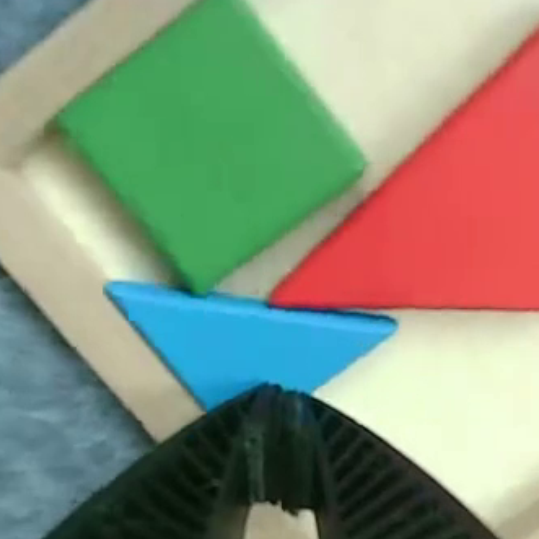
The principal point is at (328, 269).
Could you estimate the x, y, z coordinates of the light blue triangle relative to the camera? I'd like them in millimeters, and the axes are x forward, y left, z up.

[122, 18, -13]

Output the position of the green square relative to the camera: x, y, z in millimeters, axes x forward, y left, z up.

[115, 19, 21]

